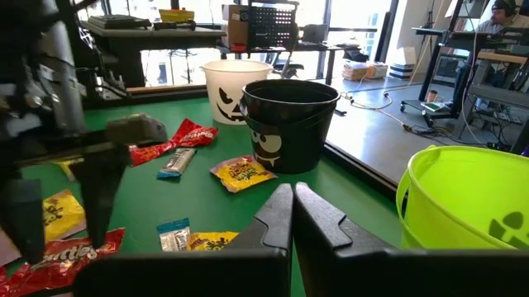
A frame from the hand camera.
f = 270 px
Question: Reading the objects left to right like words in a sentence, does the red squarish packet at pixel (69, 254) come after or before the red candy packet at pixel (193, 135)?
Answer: before

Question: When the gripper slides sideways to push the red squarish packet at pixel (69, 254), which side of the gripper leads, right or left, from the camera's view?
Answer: left

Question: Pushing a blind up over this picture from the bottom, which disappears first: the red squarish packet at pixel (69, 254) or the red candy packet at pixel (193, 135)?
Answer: the red squarish packet

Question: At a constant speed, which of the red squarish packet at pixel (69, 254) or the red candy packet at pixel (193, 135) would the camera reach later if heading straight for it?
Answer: the red candy packet

